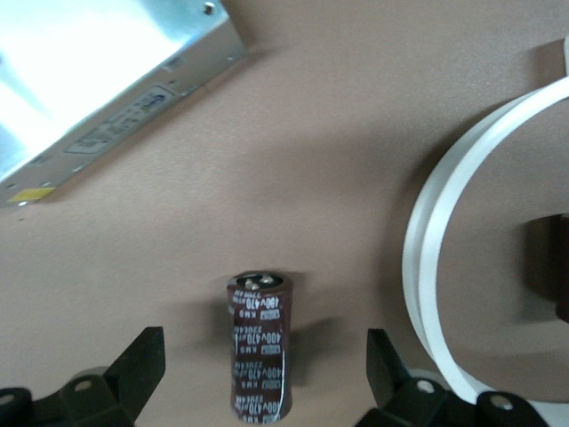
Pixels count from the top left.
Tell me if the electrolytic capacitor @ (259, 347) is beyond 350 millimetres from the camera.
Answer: No
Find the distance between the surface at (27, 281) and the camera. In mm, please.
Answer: 176
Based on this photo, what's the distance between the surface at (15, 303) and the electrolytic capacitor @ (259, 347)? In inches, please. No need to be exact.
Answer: 5
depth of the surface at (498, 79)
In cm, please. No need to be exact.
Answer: 15
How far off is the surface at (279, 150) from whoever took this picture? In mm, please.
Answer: 160
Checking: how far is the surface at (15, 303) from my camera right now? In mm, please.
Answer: 178
